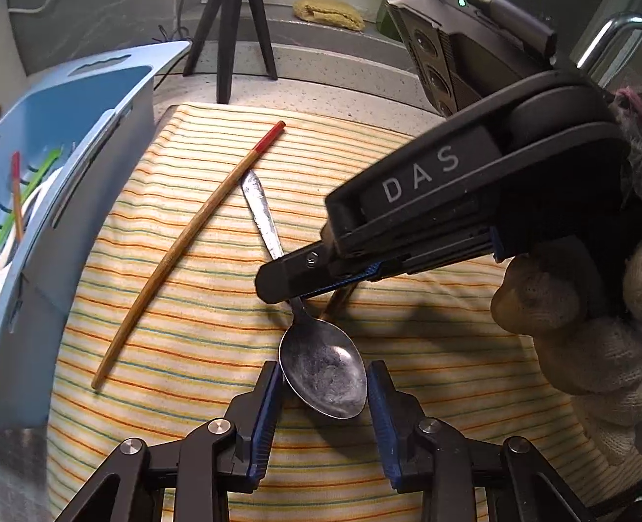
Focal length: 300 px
(1) What's the distance between the point at column 147, row 355 and the point at column 468, row 376 in millimetres? Return JSON.
Solution: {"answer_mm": 174}
(2) What's the distance between the point at column 290, row 45 and the point at column 440, row 396 in millimetres? Return JSON.
Solution: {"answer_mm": 419}
(3) What's the distance between the point at column 303, row 172 and the point at column 194, row 374 in millimetres? Return JSON.
Solution: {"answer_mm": 148}
(4) Which one is closer to the lens, the point at column 303, row 172 or the point at column 147, row 355, in this image? Return JSON.
Solution: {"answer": "point at column 147, row 355"}
(5) I want to know how far the point at column 468, row 376 is from the camera. I need it in millimetres. Return JSON.
Solution: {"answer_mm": 152}
